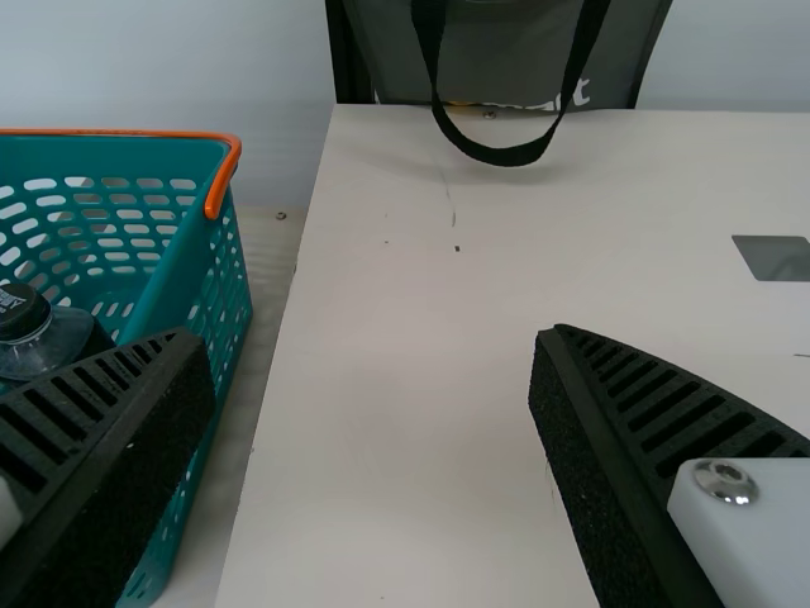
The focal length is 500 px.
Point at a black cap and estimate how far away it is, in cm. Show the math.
Location: (23, 309)
Opposite edges: (25, 284), (25, 335)
Apparent size = 335 − 284 = 51 px
Physical size ≈ 3.6 cm
Distance from the camera = focal length × physical size ÷ apparent size = 500 × 3.6 ÷ 51 = 35.3 cm
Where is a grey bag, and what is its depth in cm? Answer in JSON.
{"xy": [519, 53], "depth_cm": 39.9}
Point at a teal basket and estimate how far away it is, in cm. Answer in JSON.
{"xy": [114, 228], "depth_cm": 50.5}
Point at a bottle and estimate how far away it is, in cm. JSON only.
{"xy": [43, 336], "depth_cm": 34.5}
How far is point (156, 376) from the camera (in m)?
0.097
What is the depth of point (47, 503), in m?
0.067
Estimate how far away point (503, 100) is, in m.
0.493
